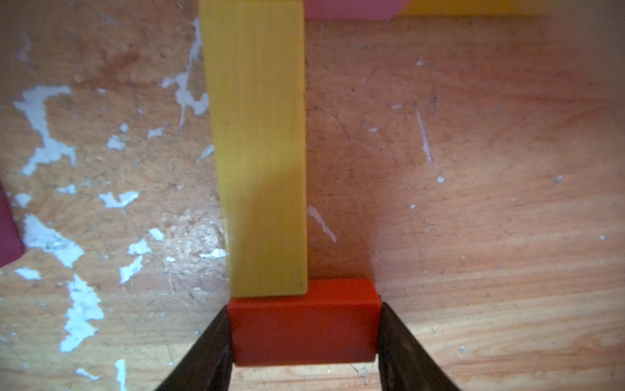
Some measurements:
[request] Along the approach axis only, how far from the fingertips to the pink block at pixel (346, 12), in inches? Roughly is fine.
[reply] 1 inch
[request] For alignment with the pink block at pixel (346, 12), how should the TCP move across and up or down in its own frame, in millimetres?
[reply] 13 millimetres to the right, 105 millimetres up
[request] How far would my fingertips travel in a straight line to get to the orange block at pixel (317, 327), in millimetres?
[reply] 11 millimetres
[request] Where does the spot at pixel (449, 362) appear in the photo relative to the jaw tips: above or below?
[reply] below
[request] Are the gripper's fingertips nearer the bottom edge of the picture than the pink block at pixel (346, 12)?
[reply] yes
